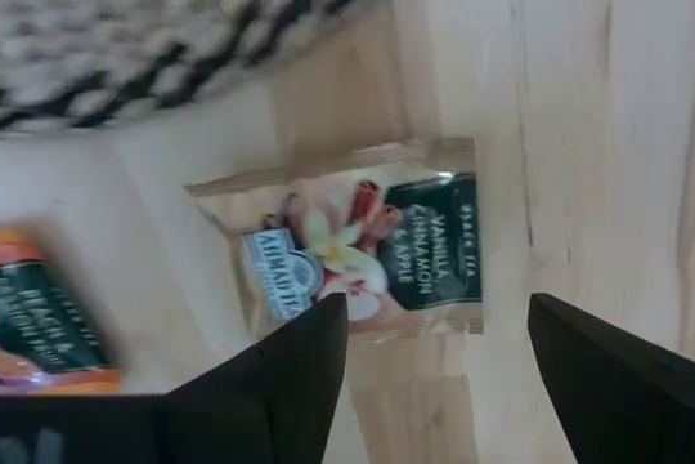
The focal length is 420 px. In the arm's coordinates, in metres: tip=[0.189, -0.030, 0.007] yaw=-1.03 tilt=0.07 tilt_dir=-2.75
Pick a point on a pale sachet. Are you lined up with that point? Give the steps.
Pale sachet: at (366, 245)
Where the gripper would land: (435, 268)
Offset right in the image: about -0.021 m
Offset up in the image: about 0.008 m
Image right, in the arm's axes = (cos(yaw), sin(yaw)) = (cos(-1.03), sin(-1.03)) = (0.515, -0.857)
Image up, in the arm's axes = (-sin(yaw), cos(yaw)) = (0.857, 0.515)
Move = offset right * image right + offset up * image up = -0.021 * (0.515, -0.857) + 0.008 * (0.857, 0.515) = (-0.004, 0.022) m
New position = tip + move = (0.189, -0.030) + (-0.004, 0.022) = (0.185, -0.008) m
Distance to move = sqrt((-0.004)^2 + 0.022^2) = 0.022 m
Lined up (within 0.02 m)? 0.022 >= 0.02, so no
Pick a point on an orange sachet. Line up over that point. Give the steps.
Orange sachet: at (37, 328)
Where the gripper would land: (435, 268)
Offset right in the image: about -0.127 m
Offset up in the image: about -0.021 m
Image right, in the arm's axes = (cos(yaw), sin(yaw)) = (cos(-1.03), sin(-1.03)) = (0.515, -0.857)
Image up, in the arm's axes = (-sin(yaw), cos(yaw)) = (0.857, 0.515)
Move = offset right * image right + offset up * image up = -0.127 * (0.515, -0.857) + (-0.021) * (0.857, 0.515) = (-0.083, 0.098) m
New position = tip + move = (0.189, -0.030) + (-0.083, 0.098) = (0.106, 0.068) m
Distance to move = sqrt((-0.083)^2 + 0.098^2) = 0.128 m
Lined up to begin with (within 0.02 m)? 0.128 >= 0.02, so no
